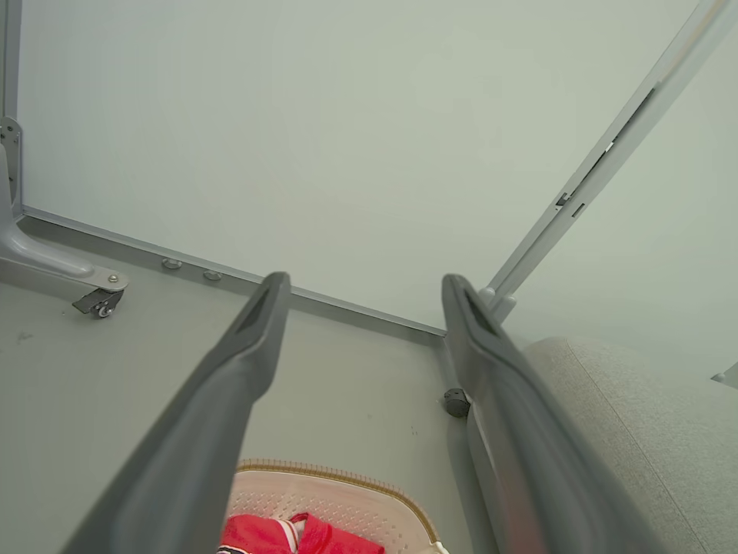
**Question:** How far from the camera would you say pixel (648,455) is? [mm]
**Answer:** 457 mm.

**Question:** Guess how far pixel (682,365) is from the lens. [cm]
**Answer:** 113.0 cm.

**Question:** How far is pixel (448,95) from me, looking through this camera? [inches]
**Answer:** 23.9 in.

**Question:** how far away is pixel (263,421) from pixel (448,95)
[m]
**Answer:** 0.612 m.

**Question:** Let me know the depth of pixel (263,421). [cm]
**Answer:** 61.2 cm.

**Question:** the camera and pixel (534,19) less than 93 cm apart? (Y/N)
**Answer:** Y.

